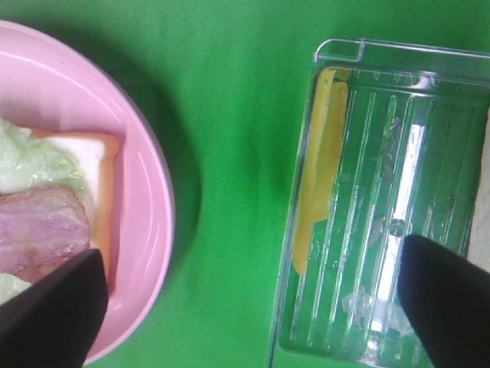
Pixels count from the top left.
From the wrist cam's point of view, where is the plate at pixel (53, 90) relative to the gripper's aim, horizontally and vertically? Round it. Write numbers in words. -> eleven centimetres to the left; three centimetres up
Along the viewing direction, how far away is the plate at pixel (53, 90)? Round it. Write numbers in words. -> twenty-three centimetres
